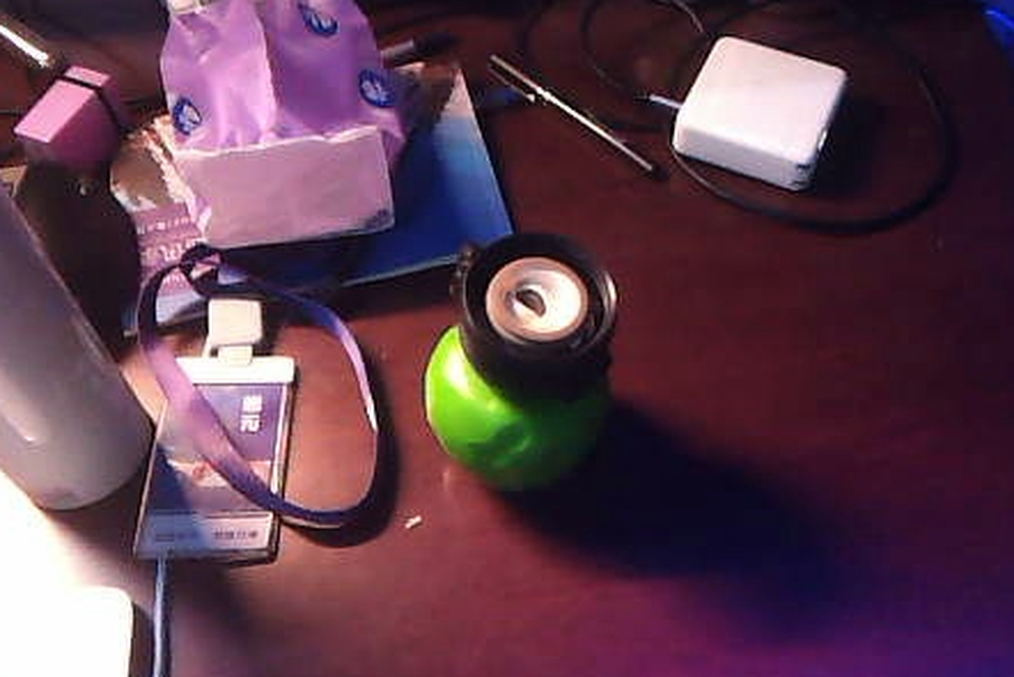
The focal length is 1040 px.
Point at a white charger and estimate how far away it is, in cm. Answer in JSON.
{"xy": [755, 118], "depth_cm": 57.6}
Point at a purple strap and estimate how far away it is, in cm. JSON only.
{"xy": [193, 411], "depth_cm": 49.8}
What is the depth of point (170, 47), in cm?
56.2
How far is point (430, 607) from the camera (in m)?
0.449
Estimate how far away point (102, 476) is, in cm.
47.3
